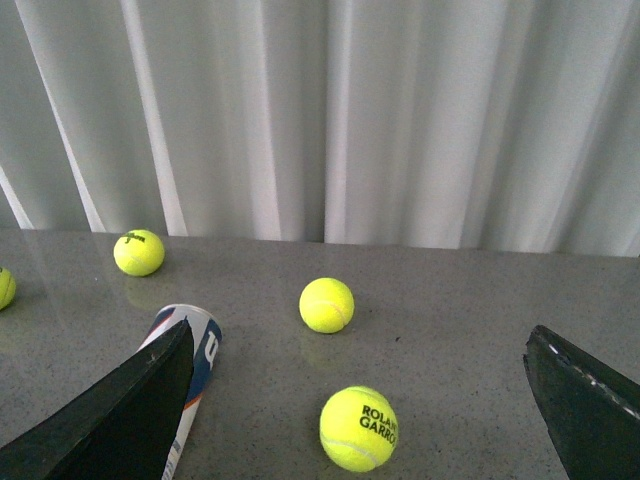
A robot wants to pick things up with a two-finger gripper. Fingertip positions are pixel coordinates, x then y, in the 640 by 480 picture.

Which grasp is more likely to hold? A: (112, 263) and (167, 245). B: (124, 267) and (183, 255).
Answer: A

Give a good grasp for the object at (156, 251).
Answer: [[108, 262], [171, 247]]

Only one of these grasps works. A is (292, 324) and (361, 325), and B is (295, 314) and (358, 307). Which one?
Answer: B

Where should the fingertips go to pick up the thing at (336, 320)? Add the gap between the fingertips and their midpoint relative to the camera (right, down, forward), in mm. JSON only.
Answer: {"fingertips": [[291, 309], [360, 307]], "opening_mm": 85, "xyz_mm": [8, 79, 493]}

